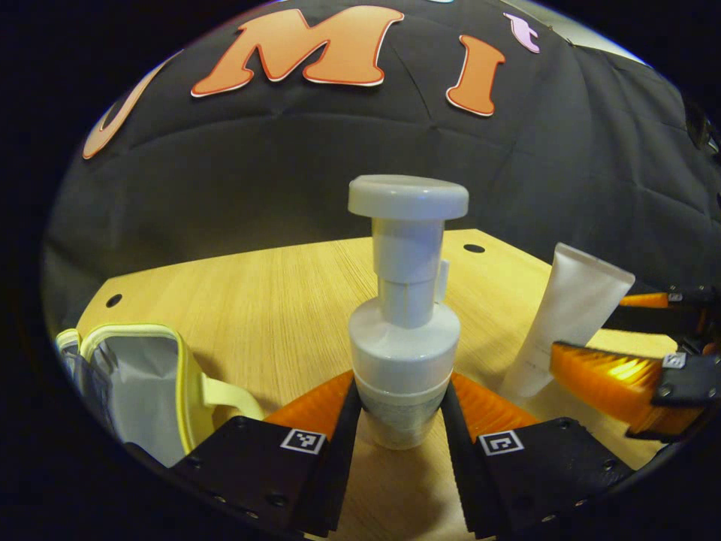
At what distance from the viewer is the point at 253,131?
0.349 meters

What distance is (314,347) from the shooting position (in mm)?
262

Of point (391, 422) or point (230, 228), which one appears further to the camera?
point (230, 228)

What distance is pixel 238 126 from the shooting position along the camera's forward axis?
32.8cm

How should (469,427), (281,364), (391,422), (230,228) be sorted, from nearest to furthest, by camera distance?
(469,427), (391,422), (281,364), (230,228)

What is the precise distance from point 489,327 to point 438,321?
0.263m

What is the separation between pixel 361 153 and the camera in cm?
44.8

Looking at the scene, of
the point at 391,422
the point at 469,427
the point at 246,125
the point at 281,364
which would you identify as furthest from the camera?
the point at 246,125

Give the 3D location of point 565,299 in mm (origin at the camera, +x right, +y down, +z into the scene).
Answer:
(131, 21, 113)

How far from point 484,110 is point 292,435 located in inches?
28.72

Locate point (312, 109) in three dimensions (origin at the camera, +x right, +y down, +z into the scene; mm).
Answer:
(-108, -344, 355)

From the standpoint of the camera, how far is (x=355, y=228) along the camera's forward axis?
0.558m

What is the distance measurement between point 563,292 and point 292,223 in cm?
49.5

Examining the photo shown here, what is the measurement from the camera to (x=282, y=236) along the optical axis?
0.513 meters

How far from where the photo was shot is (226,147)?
0.348 m

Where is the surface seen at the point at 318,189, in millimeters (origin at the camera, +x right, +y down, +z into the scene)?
(-92, -189, 473)

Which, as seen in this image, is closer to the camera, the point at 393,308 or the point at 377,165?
the point at 393,308

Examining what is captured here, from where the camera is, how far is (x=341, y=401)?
0.344 feet

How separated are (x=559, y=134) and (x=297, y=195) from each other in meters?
0.887

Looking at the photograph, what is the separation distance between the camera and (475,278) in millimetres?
415

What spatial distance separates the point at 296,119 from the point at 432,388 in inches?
19.48

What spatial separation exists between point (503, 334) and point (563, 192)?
2.448 ft

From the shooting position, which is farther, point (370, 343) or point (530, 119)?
point (530, 119)
